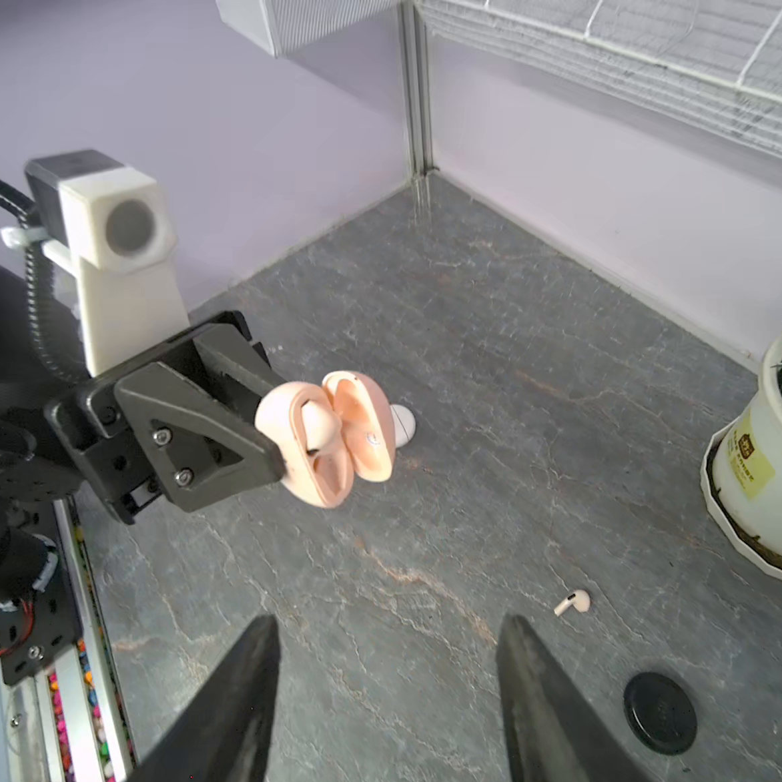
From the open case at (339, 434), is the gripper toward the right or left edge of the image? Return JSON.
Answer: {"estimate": "right"}
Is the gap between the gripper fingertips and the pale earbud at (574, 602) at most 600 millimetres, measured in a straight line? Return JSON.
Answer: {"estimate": true}
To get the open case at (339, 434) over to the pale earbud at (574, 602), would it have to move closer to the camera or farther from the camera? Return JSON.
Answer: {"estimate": "farther"}
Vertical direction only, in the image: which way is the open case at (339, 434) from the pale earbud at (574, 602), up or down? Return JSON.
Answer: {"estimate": "up"}
